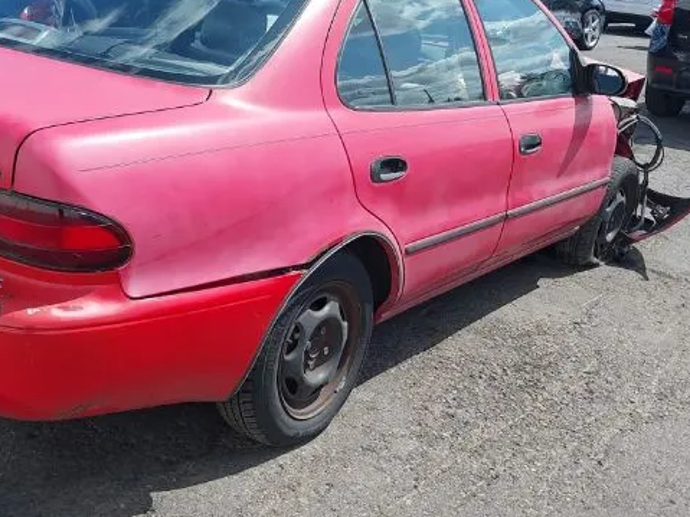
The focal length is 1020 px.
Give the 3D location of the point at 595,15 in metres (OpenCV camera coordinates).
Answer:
(4.07, -3.98, 17.03)

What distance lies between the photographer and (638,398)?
4239 mm

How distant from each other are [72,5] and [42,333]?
1.44 m

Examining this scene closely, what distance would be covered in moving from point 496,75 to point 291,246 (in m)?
1.60

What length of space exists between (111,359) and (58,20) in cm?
134

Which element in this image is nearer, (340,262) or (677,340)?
(340,262)

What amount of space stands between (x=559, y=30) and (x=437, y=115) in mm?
1402

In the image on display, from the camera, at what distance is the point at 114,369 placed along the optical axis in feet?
8.62

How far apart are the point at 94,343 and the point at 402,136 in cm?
145

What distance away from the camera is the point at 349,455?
3.50m

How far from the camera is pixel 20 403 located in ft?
8.36

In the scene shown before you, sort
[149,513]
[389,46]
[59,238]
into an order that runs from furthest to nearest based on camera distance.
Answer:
[389,46]
[149,513]
[59,238]

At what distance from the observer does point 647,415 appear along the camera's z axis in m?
4.09

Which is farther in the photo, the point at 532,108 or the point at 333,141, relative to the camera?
the point at 532,108

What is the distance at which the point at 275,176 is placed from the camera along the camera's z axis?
9.70ft

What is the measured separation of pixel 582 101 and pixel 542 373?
1.37 metres

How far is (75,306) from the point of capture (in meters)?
2.52

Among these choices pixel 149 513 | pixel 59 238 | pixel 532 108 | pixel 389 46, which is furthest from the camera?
pixel 532 108

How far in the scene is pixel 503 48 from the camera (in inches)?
172

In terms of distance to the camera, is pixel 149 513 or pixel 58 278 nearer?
pixel 58 278

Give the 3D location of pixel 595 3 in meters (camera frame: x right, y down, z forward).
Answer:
(4.06, -4.16, 16.97)

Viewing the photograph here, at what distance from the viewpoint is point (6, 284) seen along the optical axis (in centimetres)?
254

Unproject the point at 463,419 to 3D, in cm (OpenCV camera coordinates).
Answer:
(43, 59, 386)
